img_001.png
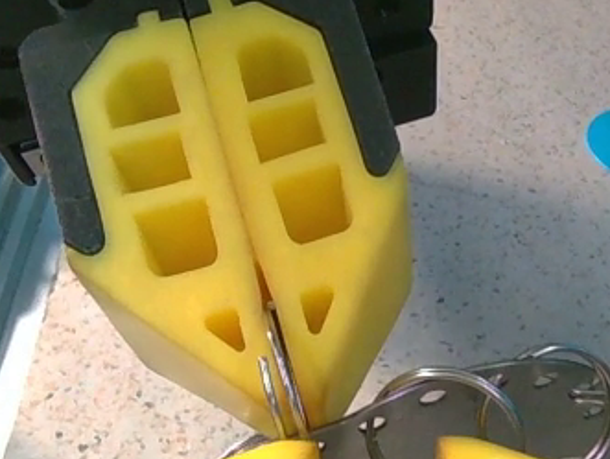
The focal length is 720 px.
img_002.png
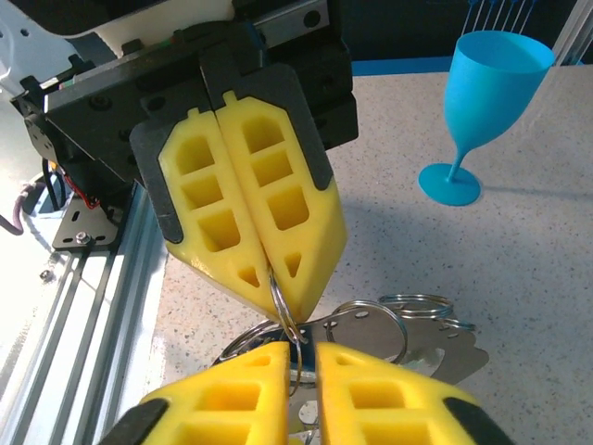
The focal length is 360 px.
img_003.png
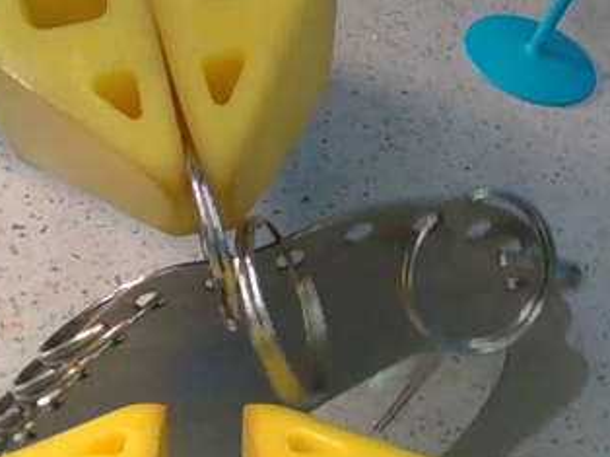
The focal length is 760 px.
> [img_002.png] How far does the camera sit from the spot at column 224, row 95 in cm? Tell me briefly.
I'd estimate 10.5 centimeters.
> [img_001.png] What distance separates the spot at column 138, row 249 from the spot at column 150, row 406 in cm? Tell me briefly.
Roughly 23.0 centimeters.
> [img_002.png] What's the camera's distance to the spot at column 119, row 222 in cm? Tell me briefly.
About 40.5 centimeters.
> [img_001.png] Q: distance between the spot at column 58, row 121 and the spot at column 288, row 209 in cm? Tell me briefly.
Looks like 3.7 centimeters.
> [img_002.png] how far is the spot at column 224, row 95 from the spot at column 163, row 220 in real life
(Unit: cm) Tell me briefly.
Just about 4.0 centimeters.
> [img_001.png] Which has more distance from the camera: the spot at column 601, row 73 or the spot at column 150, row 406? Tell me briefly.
The spot at column 601, row 73, by depth.
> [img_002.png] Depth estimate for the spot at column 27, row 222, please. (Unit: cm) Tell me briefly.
It's 41.7 centimeters away.
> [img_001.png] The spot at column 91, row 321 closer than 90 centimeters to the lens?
yes
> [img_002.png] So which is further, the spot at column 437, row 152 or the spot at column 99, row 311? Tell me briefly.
That's the spot at column 437, row 152.
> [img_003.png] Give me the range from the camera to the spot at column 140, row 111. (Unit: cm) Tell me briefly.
Somewhere near 8.6 centimeters.
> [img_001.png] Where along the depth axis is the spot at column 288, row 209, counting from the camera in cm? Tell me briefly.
Approximately 10.9 centimeters.
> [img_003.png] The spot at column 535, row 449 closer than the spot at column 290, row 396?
no
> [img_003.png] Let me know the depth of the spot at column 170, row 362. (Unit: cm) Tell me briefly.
The camera is 12.2 centimeters from the spot at column 170, row 362.
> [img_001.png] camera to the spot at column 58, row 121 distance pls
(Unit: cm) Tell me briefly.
The spot at column 58, row 121 sits about 11.0 centimeters away.
